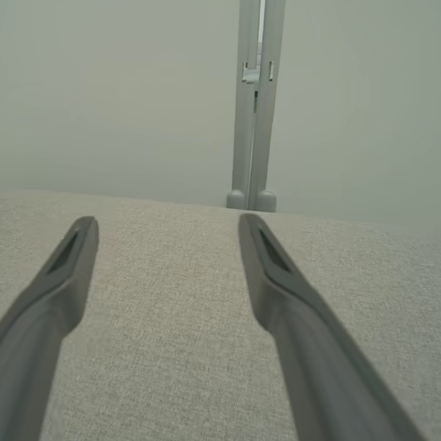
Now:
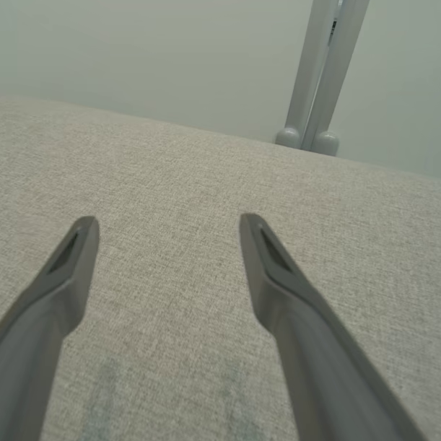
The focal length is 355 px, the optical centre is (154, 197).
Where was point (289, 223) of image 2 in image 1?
[221, 258]
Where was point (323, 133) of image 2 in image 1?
[263, 192]
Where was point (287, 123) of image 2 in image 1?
[233, 187]
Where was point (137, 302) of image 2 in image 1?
[130, 313]
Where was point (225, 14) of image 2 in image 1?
[171, 111]
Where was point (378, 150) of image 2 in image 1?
[304, 200]
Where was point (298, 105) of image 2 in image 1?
[237, 172]
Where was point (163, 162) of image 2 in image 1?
[136, 228]
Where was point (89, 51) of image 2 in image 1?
[67, 145]
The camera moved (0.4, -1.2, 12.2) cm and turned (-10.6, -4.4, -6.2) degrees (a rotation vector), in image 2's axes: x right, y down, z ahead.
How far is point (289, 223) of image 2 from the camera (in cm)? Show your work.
In image 1: (221, 258)
Lens distortion: small
Without the rotation = (221, 258) rotated by (10.6, 4.4, 6.2) degrees = (245, 201)
Disparity in x = 245 - 289 = -44 px
Pixels from centre = 245 - 154 = 91 px
Depth = (focal length × move right - pixels from centre × move ahead) / disparity = (355 × 0.4 - 91 × 12.2) / (-44) = (142 - 1110.2) / (-44) = -968.2 / (-44) = 22.0 cm
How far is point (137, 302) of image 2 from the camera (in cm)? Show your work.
In image 1: (130, 313)
Lens distortion: small
Without the rotation = (130, 313) rotated by (10.6, 4.4, 6.2) degrees = (149, 242)
Disparity in y = 242 - 302 = -60 px
Pixels from centre = 242 - 197 = 45 px
Depth = (focal length × move down - pixels from centre × move ahead) / disparity = (355 × (-1.2) - 45 × 12.2) / (-60) = (-426 - 549) / (-60) = -975 / (-60) = 16.2 cm
